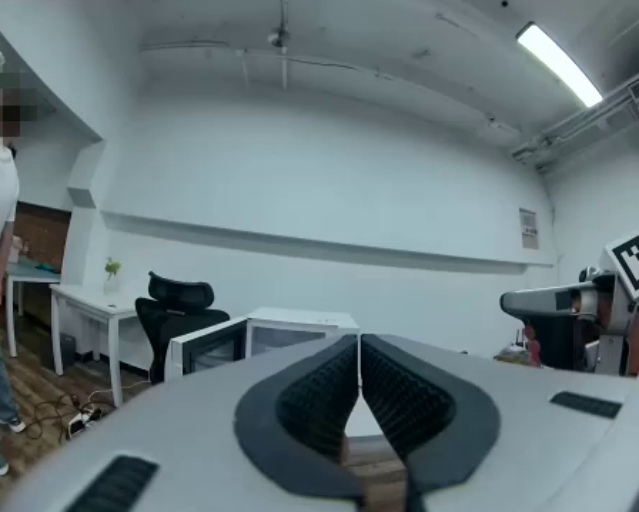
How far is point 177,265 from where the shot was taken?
1.827 m

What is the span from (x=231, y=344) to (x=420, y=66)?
261.9 centimetres

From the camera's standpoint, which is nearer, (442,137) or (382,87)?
(382,87)

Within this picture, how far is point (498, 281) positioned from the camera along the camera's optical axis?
198.9cm

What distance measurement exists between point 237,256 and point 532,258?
3.386m

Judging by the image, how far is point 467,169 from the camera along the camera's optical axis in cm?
198.6

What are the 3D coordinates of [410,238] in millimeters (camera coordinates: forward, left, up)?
(1857, -829, 149)

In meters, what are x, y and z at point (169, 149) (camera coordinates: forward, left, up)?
(1.776, 1.496, 0.979)

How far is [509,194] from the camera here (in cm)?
200.4

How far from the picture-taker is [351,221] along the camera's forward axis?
1840mm

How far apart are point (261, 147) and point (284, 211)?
2.191 ft

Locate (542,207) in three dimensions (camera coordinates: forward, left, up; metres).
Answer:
(2.040, -3.161, 0.622)

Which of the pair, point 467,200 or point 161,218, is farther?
point 467,200

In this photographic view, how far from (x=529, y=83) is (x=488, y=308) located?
8.482ft

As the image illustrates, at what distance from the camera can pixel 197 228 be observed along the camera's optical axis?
1.824 meters

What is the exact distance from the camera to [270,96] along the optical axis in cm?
189.5

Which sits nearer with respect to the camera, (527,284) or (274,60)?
(274,60)

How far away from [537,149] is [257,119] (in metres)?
3.441

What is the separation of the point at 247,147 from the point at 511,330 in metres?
3.557

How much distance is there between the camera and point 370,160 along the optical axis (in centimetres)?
190.8

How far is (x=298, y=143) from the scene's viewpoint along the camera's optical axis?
73.78 inches
